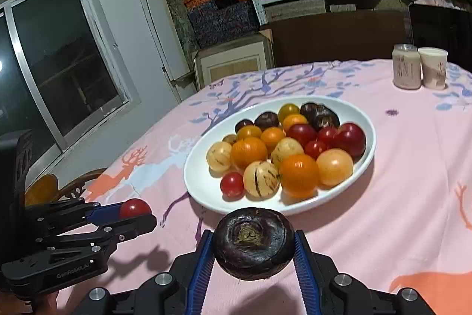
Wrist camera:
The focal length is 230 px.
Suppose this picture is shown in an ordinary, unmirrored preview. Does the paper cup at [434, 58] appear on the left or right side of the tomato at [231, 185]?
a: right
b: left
a
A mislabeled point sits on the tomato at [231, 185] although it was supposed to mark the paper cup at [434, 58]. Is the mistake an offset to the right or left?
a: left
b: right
a
